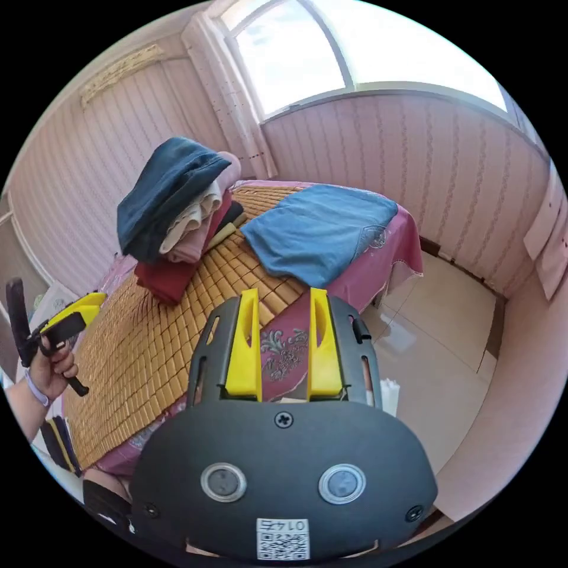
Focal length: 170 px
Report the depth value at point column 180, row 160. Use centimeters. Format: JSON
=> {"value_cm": 28.2}
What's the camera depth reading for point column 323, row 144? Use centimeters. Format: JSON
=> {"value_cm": 104.0}
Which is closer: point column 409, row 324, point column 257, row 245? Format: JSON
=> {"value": "point column 257, row 245"}
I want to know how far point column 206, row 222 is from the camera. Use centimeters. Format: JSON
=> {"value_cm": 40.7}
